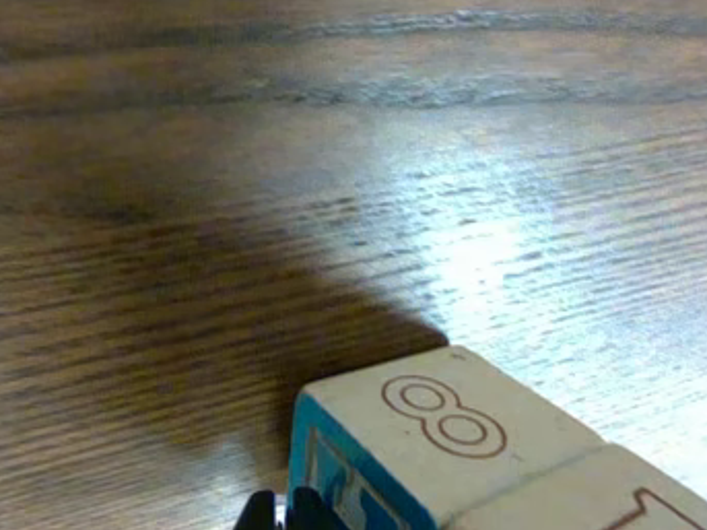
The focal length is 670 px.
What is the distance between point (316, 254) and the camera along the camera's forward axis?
92mm

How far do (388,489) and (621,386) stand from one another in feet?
0.26

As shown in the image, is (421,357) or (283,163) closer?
(283,163)

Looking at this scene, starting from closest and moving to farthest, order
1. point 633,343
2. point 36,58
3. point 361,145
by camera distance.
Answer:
point 36,58 → point 361,145 → point 633,343

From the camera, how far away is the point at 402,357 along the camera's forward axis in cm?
10.8

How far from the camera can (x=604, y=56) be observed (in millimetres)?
105

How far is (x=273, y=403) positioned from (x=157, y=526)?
2.6 centimetres

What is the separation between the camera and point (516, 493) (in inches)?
3.13

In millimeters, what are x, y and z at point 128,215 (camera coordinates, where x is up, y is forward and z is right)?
(6, 77, -27)

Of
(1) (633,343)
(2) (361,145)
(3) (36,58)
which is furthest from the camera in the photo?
(1) (633,343)

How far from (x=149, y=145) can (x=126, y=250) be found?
0.043 feet

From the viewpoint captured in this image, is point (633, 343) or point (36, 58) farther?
point (633, 343)

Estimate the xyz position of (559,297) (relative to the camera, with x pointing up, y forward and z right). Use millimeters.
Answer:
(-6, 121, 36)

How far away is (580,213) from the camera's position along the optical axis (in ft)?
0.38

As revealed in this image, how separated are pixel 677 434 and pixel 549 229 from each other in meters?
0.08

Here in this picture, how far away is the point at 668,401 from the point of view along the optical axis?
0.503ft

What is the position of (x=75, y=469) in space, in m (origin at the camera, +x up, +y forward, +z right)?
(-0.028, 0.086, -0.038)

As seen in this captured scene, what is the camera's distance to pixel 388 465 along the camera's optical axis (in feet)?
0.27

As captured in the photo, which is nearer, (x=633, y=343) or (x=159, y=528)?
(x=159, y=528)

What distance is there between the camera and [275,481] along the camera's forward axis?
10.5 cm

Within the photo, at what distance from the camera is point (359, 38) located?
84 millimetres

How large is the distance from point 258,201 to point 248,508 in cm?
3.9

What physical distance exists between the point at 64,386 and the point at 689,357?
0.13 m
